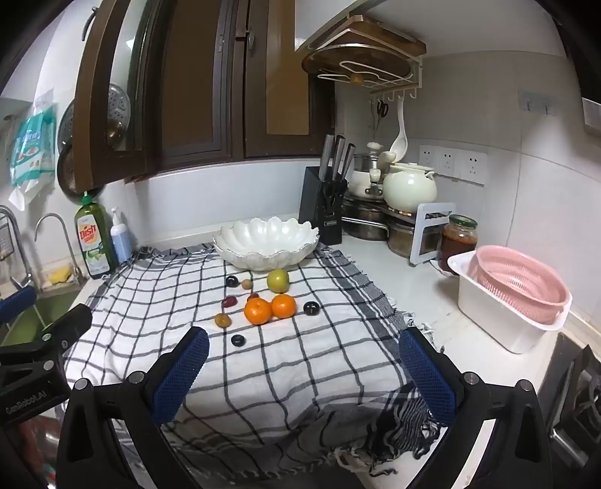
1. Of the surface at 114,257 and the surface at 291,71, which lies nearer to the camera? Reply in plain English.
The surface at 114,257 is closer to the camera.
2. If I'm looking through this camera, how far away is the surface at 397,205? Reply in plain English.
Estimated at 0.576 m.
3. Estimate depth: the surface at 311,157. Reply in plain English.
I'd say 0.826 m.
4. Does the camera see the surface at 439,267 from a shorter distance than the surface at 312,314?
no
